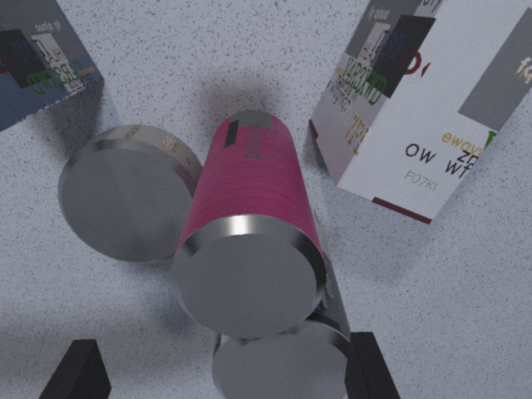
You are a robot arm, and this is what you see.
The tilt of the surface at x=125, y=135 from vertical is 2°.
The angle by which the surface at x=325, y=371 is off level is 0°.
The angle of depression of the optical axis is 62°.
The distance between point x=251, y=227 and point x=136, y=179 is 0.122 m.
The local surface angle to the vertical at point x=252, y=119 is 0°.
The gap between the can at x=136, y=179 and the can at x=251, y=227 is 0.008 m.
